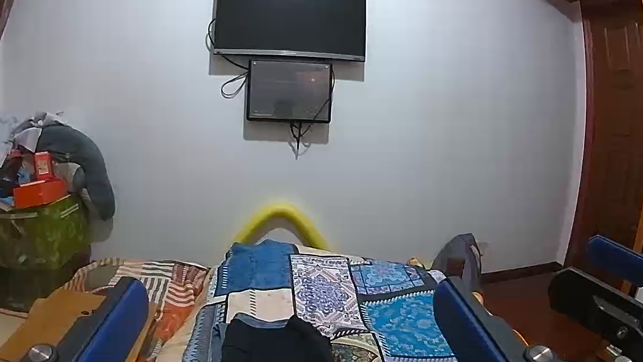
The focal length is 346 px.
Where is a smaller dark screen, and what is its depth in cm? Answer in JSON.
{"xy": [290, 91], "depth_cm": 157.6}
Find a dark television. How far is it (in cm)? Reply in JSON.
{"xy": [290, 14], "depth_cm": 150.0}
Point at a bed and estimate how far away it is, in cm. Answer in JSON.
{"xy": [407, 315], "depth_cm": 75.7}
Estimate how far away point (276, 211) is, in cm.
172.3
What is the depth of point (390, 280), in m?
0.913
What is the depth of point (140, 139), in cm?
161.7
